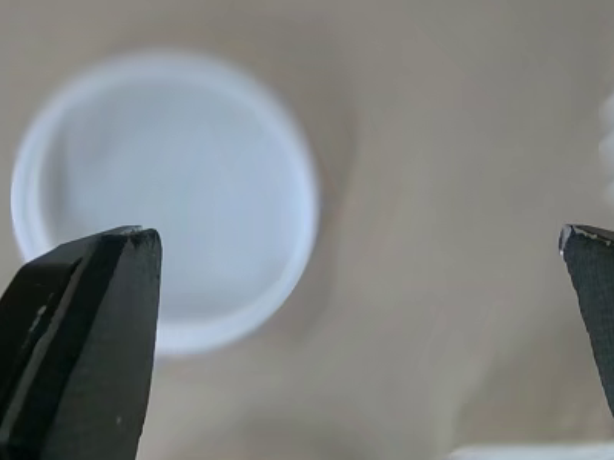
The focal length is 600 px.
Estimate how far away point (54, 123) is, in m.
0.12
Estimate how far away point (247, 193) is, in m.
0.13
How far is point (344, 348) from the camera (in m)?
0.13
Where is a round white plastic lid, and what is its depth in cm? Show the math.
Position in the image: (161, 140)
Opposite edges: (47, 101), (296, 281)
Apparent span = sqrt((296 - 47)^2 + (281 - 101)^2) = 307 px
True span ≈ 6.4 cm
Depth = focal length * true span / apparent span = 600 * 6.4 / 307 = 12.5 cm
